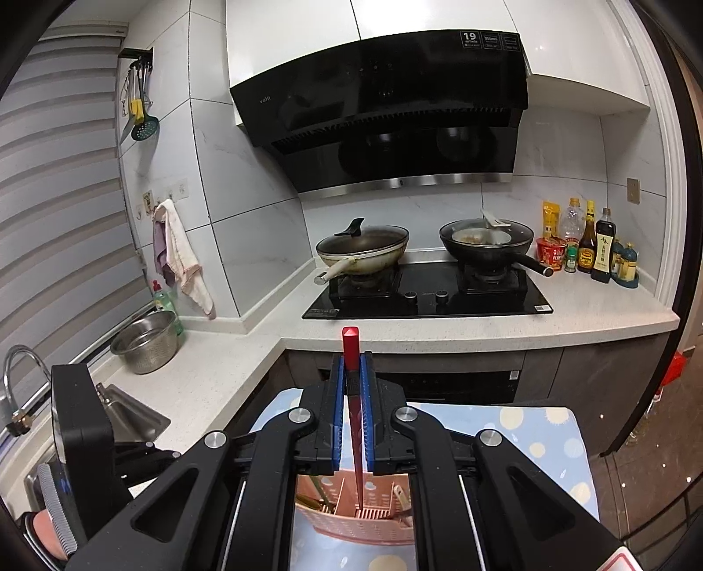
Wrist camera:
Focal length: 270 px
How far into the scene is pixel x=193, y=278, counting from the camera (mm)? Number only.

759

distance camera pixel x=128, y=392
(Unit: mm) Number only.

573

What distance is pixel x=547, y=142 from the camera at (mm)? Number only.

781

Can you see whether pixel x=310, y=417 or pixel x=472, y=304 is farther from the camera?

pixel x=472, y=304

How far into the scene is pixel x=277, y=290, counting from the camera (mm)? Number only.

987

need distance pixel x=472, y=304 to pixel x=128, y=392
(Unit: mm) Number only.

1075

